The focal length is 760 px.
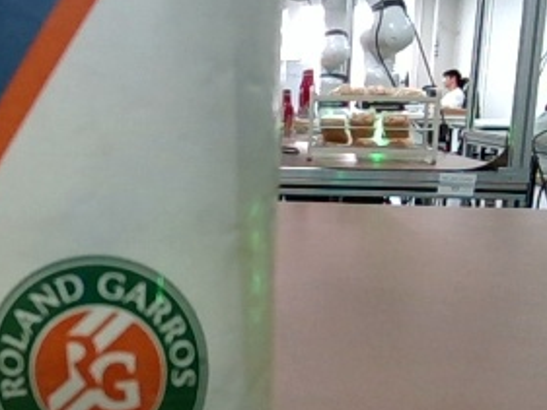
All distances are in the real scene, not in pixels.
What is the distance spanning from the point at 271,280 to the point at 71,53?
0.151ft

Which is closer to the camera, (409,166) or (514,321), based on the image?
(514,321)

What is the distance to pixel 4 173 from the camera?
0.301ft

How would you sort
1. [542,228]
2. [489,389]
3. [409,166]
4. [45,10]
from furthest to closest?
[409,166] > [542,228] > [489,389] > [45,10]

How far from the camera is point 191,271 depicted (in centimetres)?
10.1

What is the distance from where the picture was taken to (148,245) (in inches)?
3.84

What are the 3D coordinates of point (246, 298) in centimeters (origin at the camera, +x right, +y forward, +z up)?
(-0.4, 10.9, -1.3)

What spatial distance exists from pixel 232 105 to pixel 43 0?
2.8 cm

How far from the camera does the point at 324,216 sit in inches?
41.21

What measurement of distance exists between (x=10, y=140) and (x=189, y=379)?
40 millimetres

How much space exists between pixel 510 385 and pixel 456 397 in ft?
0.138

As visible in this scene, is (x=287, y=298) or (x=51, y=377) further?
(x=287, y=298)

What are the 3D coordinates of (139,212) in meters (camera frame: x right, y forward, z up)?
(-0.017, 0.096, -0.001)

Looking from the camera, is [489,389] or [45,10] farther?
[489,389]

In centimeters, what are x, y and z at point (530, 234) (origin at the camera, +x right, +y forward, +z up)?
(30.1, 96.7, -3.7)

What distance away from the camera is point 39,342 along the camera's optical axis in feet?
0.313

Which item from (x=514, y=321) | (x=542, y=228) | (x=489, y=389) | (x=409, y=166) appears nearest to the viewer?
(x=489, y=389)

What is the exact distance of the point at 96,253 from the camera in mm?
95

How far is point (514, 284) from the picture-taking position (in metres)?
0.701

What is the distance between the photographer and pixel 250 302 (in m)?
0.110

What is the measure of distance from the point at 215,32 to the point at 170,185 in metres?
0.021

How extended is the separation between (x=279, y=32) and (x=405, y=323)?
47.2cm

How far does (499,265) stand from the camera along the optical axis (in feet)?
2.577
